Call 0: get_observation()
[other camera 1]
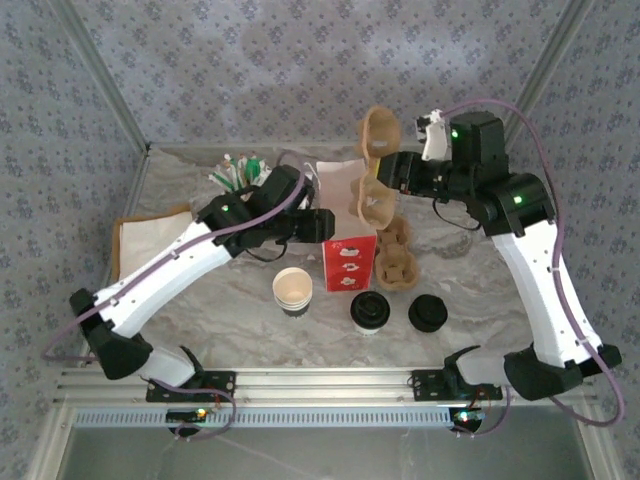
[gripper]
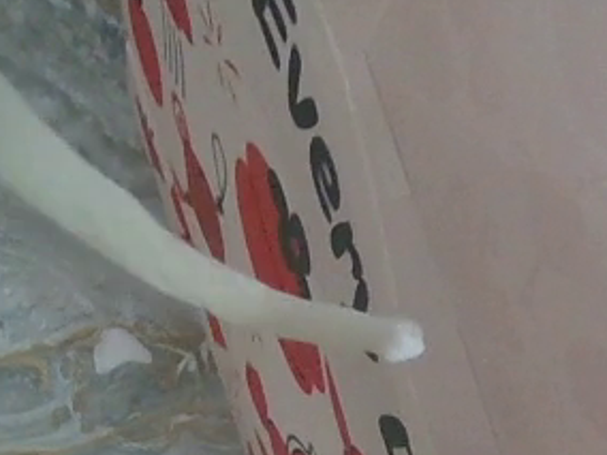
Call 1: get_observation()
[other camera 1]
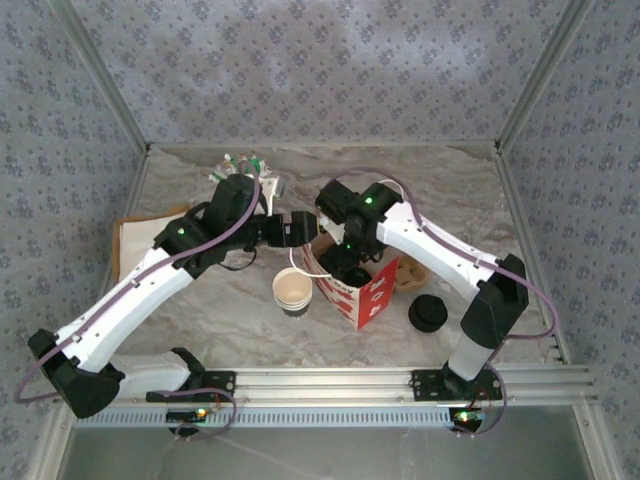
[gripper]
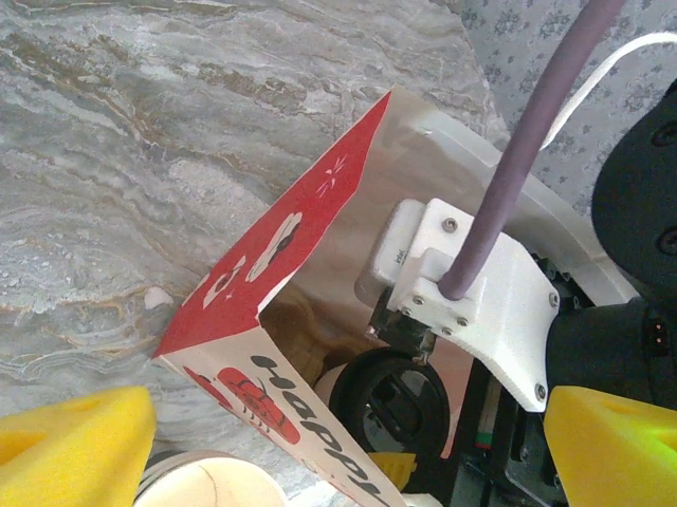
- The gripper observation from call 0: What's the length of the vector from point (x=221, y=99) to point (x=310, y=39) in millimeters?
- About 71 mm.
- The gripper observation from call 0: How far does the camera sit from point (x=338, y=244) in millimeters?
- Looks like 131 mm.
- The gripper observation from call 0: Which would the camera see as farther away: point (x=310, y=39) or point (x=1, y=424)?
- Farther: point (x=1, y=424)
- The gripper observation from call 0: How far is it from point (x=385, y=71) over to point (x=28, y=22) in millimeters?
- Somewhere around 150 mm.
